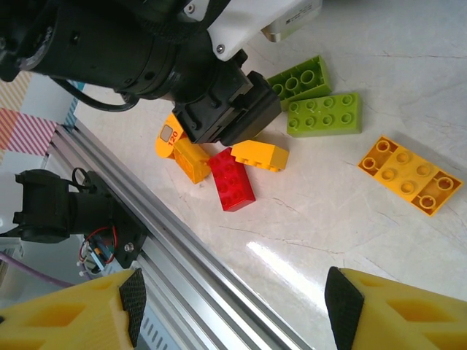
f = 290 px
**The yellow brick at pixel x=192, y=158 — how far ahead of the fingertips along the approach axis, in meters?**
0.233 m more.

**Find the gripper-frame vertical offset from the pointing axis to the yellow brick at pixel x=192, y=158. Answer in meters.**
It's 0.054 m down in the gripper's frame.

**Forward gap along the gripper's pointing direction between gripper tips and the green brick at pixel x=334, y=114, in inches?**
Close to 7.1 in.

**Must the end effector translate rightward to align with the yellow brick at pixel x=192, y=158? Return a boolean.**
false

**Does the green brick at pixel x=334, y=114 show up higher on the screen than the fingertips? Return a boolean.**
True.

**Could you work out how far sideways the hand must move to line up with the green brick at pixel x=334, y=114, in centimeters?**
Approximately 8.9 cm to the right.

